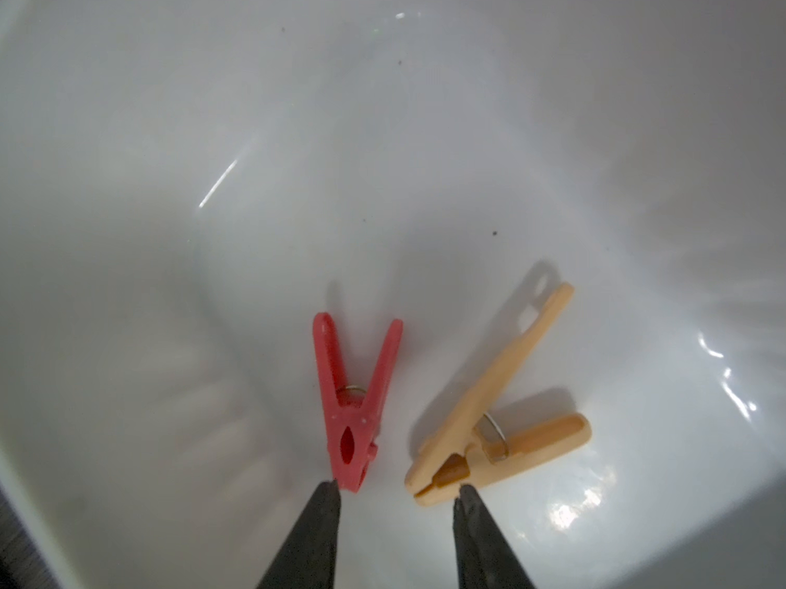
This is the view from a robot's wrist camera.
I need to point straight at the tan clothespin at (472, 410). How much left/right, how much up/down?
Right by 20 mm, then up by 7 mm
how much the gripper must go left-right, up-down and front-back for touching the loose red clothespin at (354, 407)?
Left by 19 mm, then up by 4 mm, then forward by 29 mm
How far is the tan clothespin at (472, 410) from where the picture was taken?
114 mm
